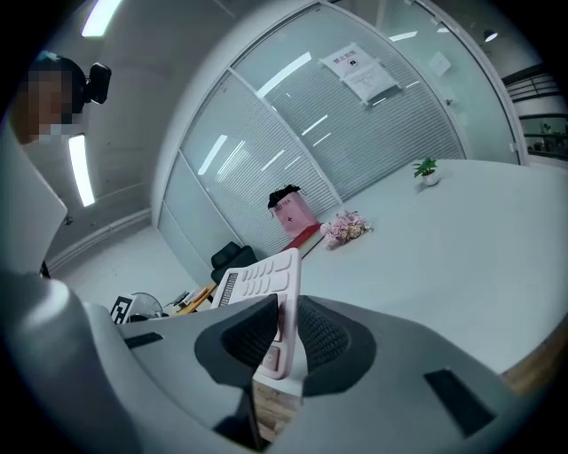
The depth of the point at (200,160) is 1.28 m.
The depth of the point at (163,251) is 2.42 m.
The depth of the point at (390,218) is 0.38 m.
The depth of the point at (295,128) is 0.86 m.
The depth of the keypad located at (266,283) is 0.13 m.
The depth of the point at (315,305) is 0.09 m.
